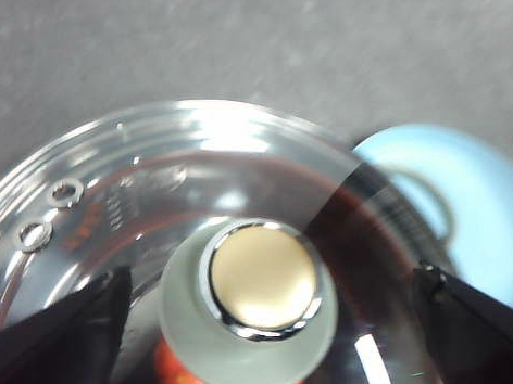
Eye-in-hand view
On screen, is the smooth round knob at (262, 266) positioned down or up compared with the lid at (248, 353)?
up
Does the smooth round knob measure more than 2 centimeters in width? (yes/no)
yes
